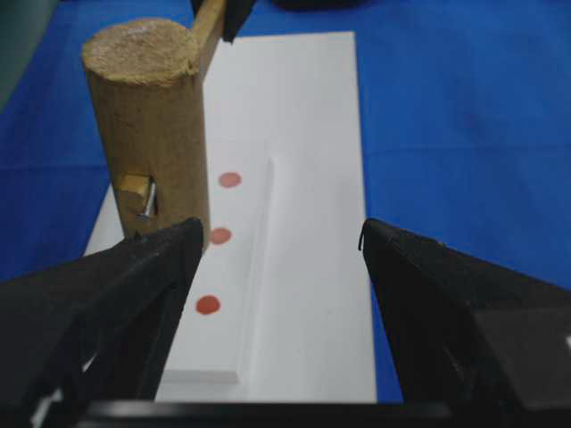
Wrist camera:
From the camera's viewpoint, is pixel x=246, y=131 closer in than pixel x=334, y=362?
Nope.

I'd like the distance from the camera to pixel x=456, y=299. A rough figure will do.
Pixel x=456, y=299 sits 10 centimetres from the camera.

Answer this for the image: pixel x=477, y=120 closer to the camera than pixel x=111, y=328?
Nope.

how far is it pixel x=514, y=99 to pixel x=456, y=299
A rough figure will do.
The Euclidean distance from pixel x=514, y=99 to pixel x=456, y=299 measures 52 centimetres.

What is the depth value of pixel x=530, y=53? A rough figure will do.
From the viewpoint of this photo, pixel x=530, y=53 is 61 centimetres away.

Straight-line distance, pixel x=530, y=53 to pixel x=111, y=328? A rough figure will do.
The segment joining pixel x=530, y=53 and pixel x=111, y=328 has a length of 62 centimetres.

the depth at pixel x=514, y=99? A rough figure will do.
The camera's distance to pixel x=514, y=99 comes out to 56 centimetres.

